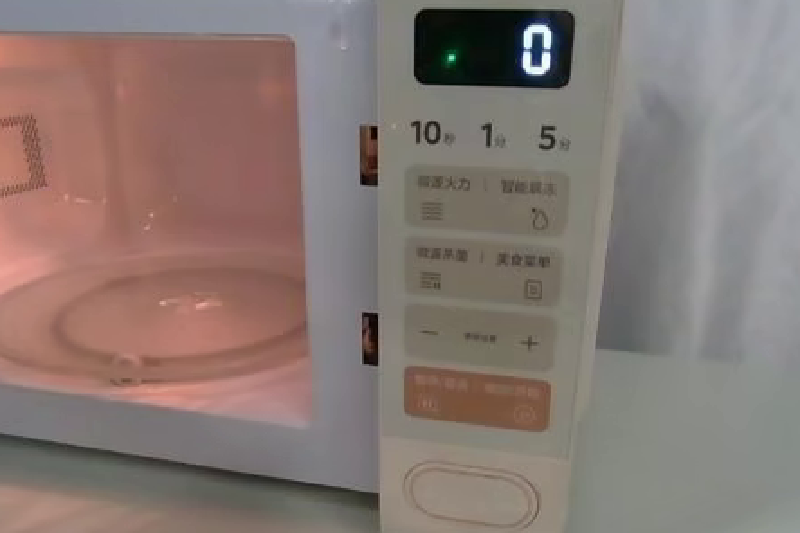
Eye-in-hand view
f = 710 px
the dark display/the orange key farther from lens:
the orange key
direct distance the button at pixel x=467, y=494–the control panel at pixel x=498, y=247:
10.8 centimetres
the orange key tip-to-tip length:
5.8 centimetres
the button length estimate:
5.7 centimetres
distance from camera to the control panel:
25.9 centimetres
